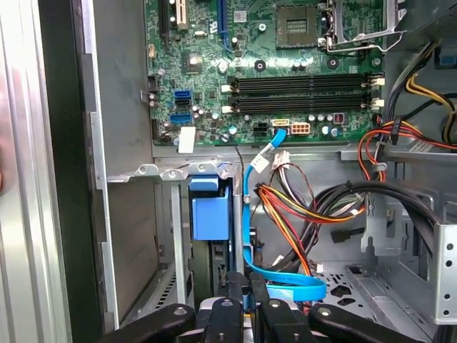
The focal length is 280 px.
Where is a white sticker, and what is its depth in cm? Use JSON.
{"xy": [188, 131], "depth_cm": 25.2}
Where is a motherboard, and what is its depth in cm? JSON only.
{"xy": [241, 69], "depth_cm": 29.7}
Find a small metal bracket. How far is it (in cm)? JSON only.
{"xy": [445, 246], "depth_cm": 16.0}
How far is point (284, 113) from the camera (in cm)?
29.7
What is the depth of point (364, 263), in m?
0.326
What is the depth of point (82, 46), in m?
0.155
